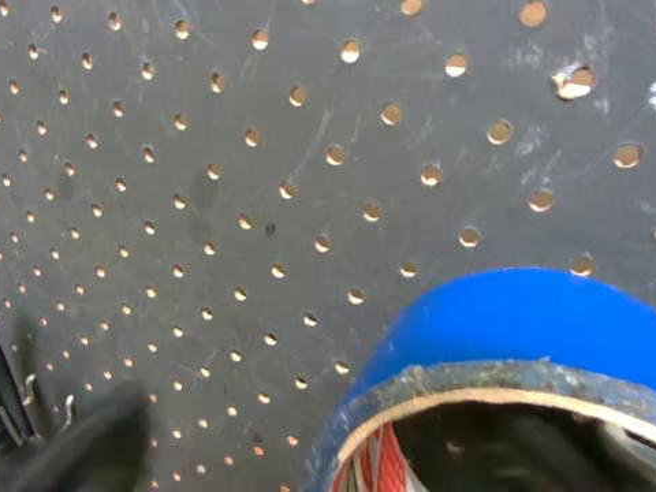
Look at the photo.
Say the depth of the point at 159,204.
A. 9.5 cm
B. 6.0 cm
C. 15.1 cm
C
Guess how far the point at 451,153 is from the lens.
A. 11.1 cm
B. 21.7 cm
A
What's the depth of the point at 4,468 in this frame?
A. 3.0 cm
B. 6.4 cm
B
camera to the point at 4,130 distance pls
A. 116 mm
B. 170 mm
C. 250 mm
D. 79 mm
B
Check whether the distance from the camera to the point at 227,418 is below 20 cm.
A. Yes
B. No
A
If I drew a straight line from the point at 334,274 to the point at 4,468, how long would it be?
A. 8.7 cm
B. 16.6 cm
A
